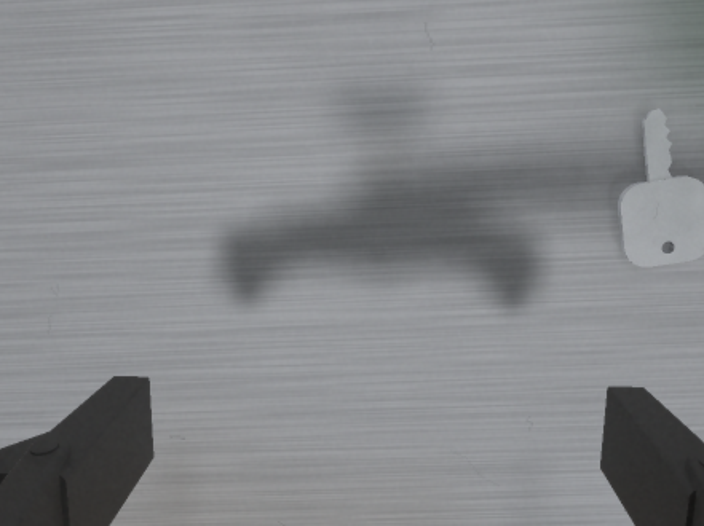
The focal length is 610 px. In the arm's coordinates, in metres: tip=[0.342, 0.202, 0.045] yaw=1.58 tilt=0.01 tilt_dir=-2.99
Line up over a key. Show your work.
Key: at (663, 206)
Going straight down, the gripper lands at: (378, 333)
Error right in the image ≈ 0.088 m
Error up in the image ≈ 0.045 m
Image right, in the arm's axes = (cos(yaw), sin(yaw)) = (cos(1.58), sin(1.58)) = (-0.009, 1.000)
Image up, in the arm's axes = (-sin(yaw), cos(yaw)) = (-1.000, -0.009)
Move = error right × image right + error up × image up = 0.088 × (-0.009, 1.000) + 0.045 × (-1.000, -0.009) = (-0.046, 0.088) m
Target = tip + move = (0.342, 0.202) + (-0.046, 0.088) = (0.296, 0.290) m
Length of the move = √((-0.046)² + 0.088²) = 0.099 m
Lined up before moving (within 0.02 m)? 0.099 ≥ 0.02, so no
